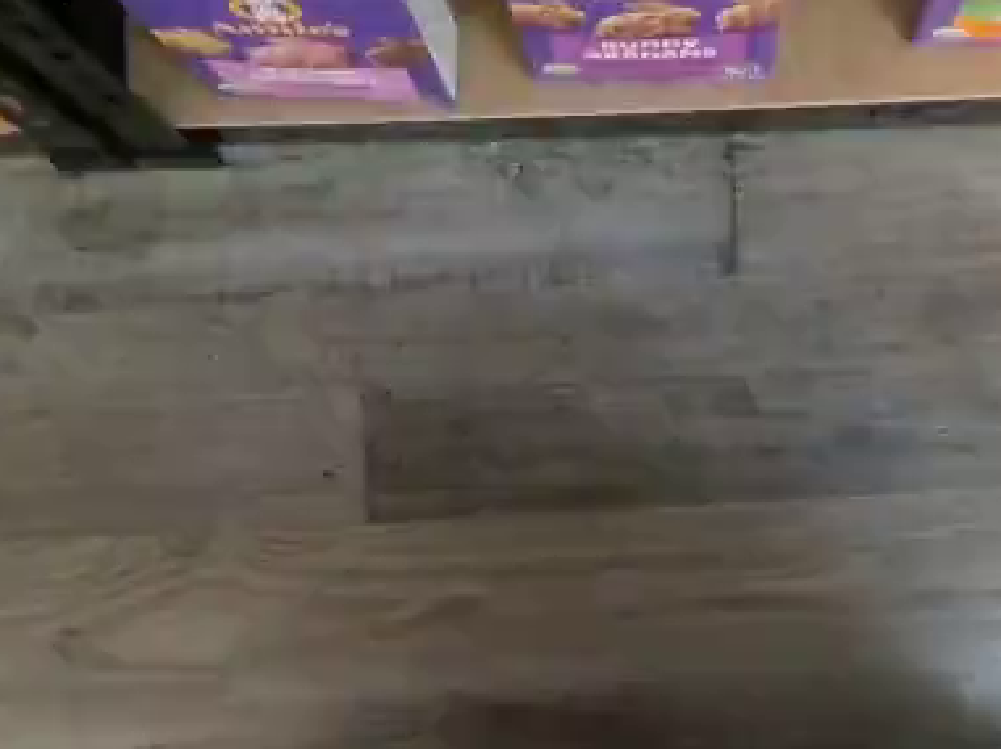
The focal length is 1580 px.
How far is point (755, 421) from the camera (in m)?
0.985
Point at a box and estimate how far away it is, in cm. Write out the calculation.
Pixel: (605, 3)
Endpoints: (511, 6), (781, 6)
Size in pixels = 781 - 511 = 270 px
Physical size ≈ 13.6 cm
Depth = focal length * physical size / size in pixels = 1580 * 13.6 / 270 = 79.6 cm
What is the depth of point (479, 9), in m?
0.921
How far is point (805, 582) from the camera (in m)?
0.982
